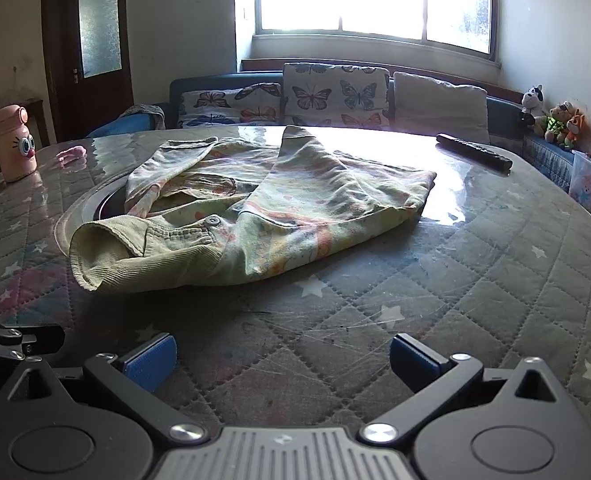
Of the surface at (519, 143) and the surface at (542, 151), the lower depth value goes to the surface at (542, 151).
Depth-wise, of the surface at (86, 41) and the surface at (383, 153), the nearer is the surface at (383, 153).
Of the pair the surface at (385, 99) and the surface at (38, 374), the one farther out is the surface at (385, 99).
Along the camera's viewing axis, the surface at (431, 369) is 0.3 feet out.
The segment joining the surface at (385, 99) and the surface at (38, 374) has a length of 6.6 feet.
